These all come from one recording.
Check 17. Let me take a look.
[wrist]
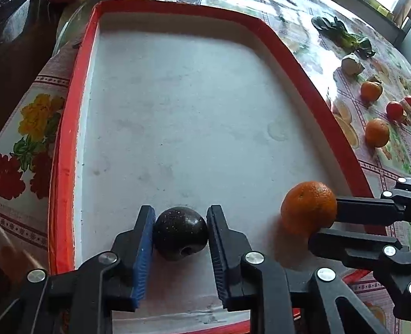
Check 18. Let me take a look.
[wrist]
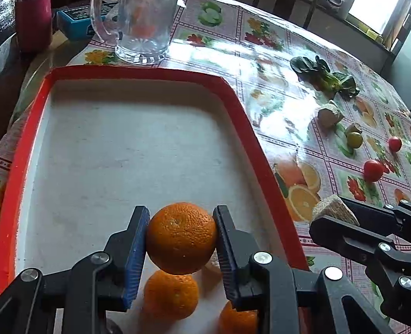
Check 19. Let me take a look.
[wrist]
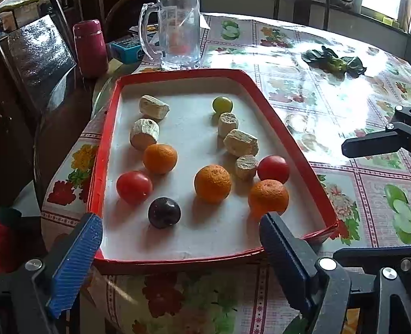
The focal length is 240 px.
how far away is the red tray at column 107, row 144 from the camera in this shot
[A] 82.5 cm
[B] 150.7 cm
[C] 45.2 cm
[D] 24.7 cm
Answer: [D]
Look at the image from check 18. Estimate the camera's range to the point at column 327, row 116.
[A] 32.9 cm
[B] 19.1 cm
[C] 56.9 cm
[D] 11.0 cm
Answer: [A]
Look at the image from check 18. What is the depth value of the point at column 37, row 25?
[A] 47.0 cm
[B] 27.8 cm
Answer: [B]
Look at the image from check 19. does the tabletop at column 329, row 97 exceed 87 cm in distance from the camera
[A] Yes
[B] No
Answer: [B]
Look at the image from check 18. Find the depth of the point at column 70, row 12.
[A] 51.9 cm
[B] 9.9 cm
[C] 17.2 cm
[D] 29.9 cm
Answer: [D]
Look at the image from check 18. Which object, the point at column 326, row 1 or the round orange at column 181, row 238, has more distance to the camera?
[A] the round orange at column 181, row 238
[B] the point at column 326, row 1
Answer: [B]
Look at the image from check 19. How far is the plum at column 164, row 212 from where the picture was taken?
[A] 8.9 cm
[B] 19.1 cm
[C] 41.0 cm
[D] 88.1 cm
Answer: [B]
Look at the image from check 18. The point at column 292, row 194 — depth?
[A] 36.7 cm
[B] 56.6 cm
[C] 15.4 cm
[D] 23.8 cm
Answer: [D]
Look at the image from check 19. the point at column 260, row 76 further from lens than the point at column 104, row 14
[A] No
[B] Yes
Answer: [A]
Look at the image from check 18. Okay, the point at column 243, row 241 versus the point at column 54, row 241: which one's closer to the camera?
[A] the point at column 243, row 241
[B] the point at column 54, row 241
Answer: [A]
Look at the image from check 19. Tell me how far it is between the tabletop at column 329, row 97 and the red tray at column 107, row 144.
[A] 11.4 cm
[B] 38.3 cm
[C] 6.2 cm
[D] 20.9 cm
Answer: [B]
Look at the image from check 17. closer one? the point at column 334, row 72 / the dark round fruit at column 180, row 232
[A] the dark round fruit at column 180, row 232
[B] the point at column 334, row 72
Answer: [A]
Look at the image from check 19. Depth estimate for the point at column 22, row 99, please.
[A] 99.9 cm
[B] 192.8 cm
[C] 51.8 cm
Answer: [C]
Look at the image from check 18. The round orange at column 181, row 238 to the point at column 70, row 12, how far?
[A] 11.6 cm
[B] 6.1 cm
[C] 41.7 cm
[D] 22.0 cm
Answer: [C]
